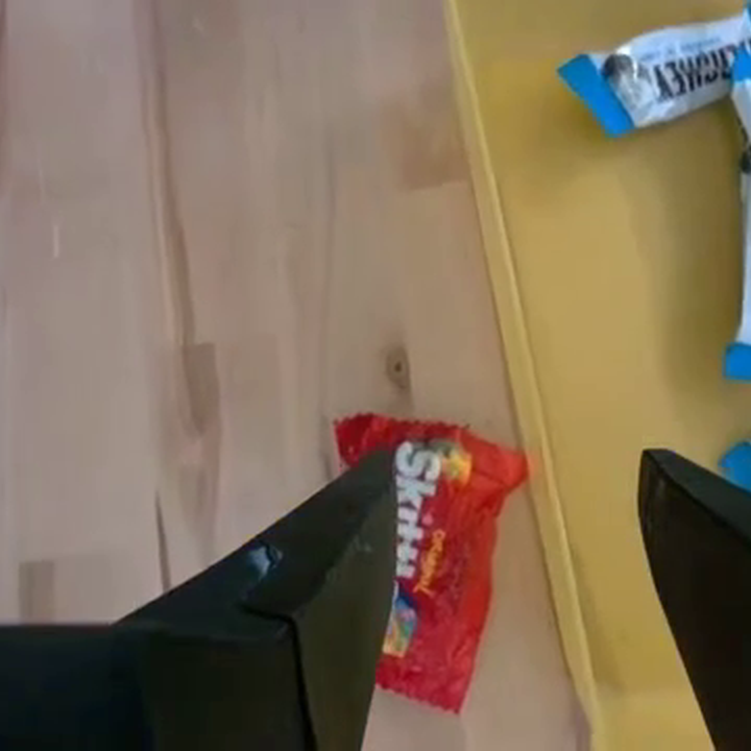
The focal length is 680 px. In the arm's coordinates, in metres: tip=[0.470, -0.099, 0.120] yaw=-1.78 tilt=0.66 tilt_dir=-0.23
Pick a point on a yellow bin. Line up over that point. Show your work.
Yellow bin: pixel (643, 357)
Going straight down, the gripper lands at: (496, 533)
Error right in the image ≈ 0.052 m
Error up in the image ≈ 0.060 m
Image right, in the arm's axes = (cos(yaw), sin(yaw)) = (cos(-1.78), sin(-1.78)) = (-0.208, -0.978)
Image up, in the arm's axes = (-sin(yaw), cos(yaw)) = (0.978, -0.208)
Move = error right · image right + error up · image up = 0.052 · (-0.208, -0.978) + 0.060 · (0.978, -0.208) = (0.048, -0.063) m
Goal = tip + move = (0.470, -0.099) + (0.048, -0.063) = (0.518, -0.162) m
Distance to move = √(0.048² + (-0.063)²) = 0.079 m
Lined up already (within 0.02 m)? 0.079 ≥ 0.02, so no
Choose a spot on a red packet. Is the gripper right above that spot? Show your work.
Red packet: pixel (424, 553)
Going straight down, the gripper lands at: (496, 533)
Error right in the image ≈ -0.022 m
Error up in the image ≈ -0.007 m
Image right, in the arm's axes = (cos(yaw), sin(yaw)) = (cos(-1.78), sin(-1.78)) = (-0.208, -0.978)
Image up, in the arm's axes = (-sin(yaw), cos(yaw)) = (0.978, -0.208)
Move = error right · image right + error up · image up = -0.022 · (-0.208, -0.978) + (-0.007) · (0.978, -0.208) = (-0.002, 0.023) m
Goal = tip + move = (0.470, -0.099) + (-0.002, 0.023) = (0.468, -0.076) m
Distance to move = √((-0.002)² + 0.023²) = 0.023 m
Lined up (within 0.02 m)? 0.023 ≥ 0.02, so no
